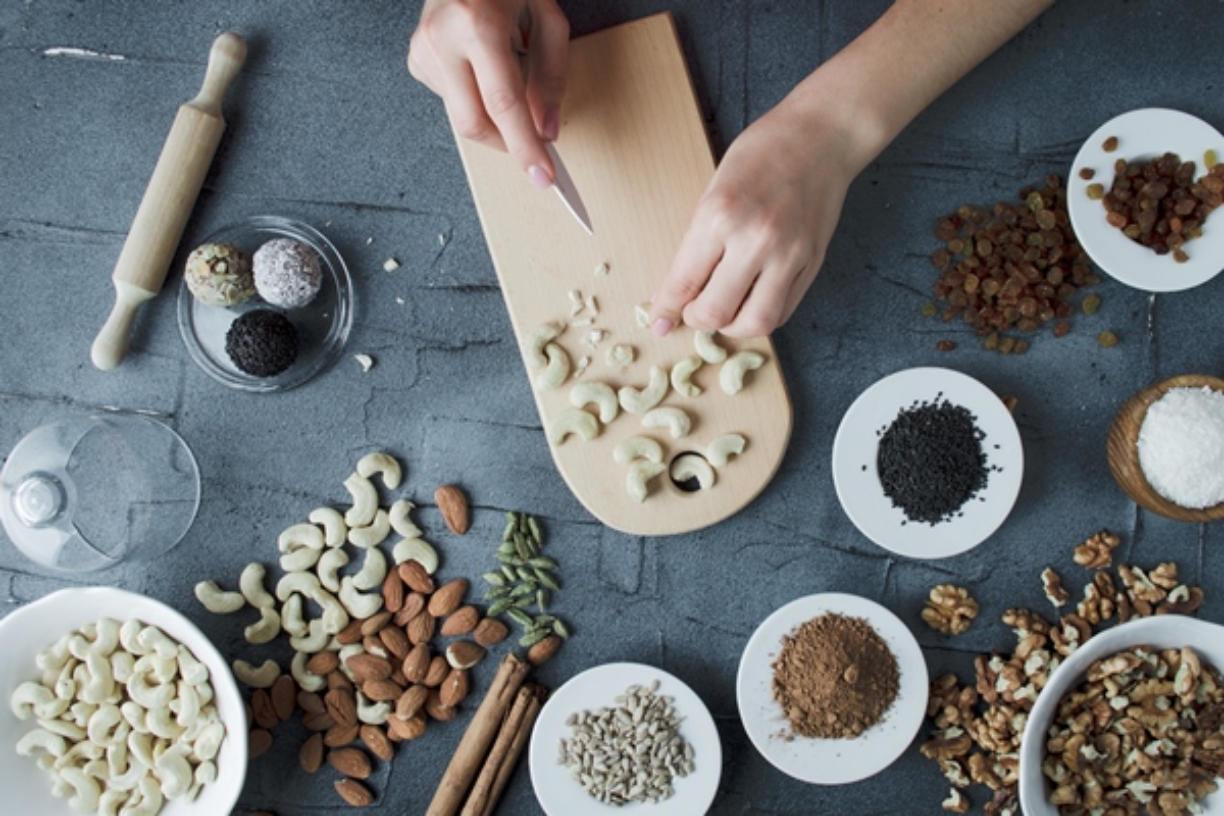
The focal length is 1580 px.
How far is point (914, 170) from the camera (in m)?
0.906
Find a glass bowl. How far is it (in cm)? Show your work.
Pixel: (307, 319)
Edges: (194, 360), (343, 264)
Size in pixels = sqrt((343 - 194)^2 + (360 - 264)^2) = 177 px
Physical size: about 10.2 cm
Depth = focal length * physical size / size in pixels = 1580 * 10.2 / 177 = 91.1 cm
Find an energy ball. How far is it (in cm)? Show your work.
Pixel: (262, 343)
Edges: (225, 339), (296, 345)
Size in pixels = sqrt((296 - 225)^2 + (345 - 339)^2) = 71 px
Physical size: about 4.0 cm
Depth = focal length * physical size / size in pixels = 1580 * 4.0 / 71 = 89.0 cm
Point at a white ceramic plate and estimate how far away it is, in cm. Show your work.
Pixel: (868, 476)
Edges: (833, 449), (1021, 478)
Size in pixels = sqrt((1021 - 833)^2 + (478 - 449)^2) = 190 px
Physical size: about 10.6 cm
Depth = focal length * physical size / size in pixels = 1580 * 10.6 / 190 = 88.1 cm
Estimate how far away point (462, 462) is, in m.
0.914
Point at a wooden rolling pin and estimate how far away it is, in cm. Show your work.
Pixel: (168, 200)
Edges: (103, 368), (233, 33)
Size in pixels = sqrt((233 - 103)^2 + (368 - 33)^2) = 359 px
Physical size: about 20.2 cm
Depth = focal length * physical size / size in pixels = 1580 * 20.2 / 359 = 88.9 cm
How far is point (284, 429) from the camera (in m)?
0.915
